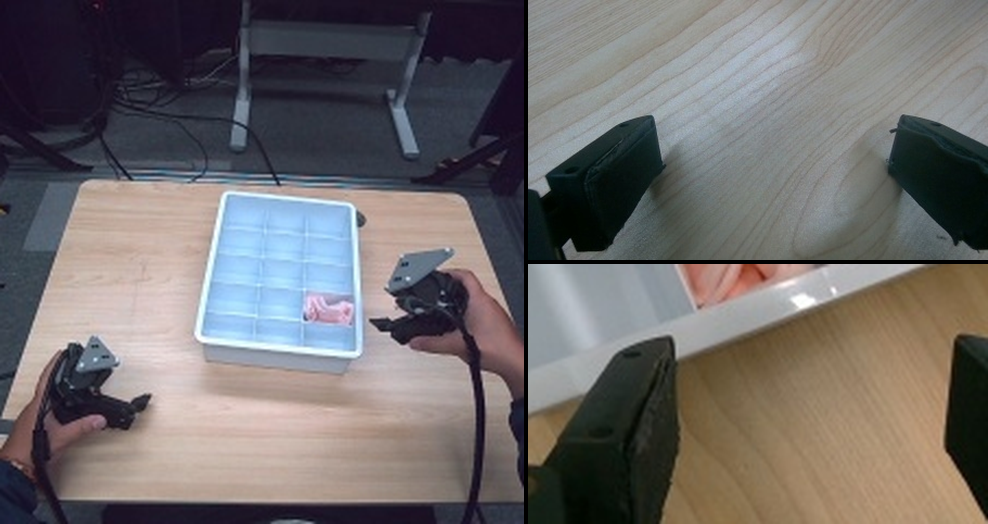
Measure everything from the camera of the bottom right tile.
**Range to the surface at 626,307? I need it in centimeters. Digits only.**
21.4

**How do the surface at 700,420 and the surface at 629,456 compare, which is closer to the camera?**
surface at 629,456

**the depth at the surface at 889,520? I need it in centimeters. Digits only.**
23.0

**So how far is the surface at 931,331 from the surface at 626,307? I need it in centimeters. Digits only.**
13.1

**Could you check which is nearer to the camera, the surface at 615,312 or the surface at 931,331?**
surface at 615,312

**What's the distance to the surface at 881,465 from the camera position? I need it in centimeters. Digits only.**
23.3

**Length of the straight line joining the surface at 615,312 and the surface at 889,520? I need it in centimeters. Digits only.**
13.3

